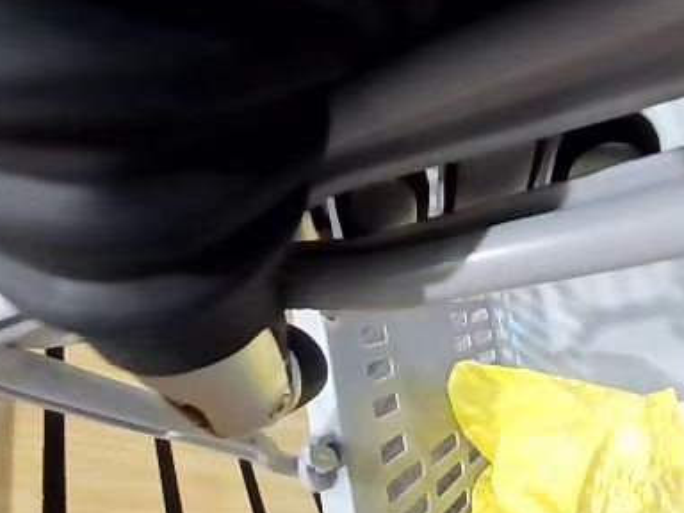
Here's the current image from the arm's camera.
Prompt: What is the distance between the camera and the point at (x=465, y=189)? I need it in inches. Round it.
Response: 3 in

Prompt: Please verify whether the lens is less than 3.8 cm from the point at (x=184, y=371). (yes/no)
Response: no

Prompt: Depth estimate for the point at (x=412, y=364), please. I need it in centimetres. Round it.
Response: 24 cm

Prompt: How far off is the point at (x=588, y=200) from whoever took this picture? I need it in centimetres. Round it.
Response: 6 cm

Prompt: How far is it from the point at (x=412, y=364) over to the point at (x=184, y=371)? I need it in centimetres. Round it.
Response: 17 cm

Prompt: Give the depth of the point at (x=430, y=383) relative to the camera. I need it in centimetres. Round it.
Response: 24 cm

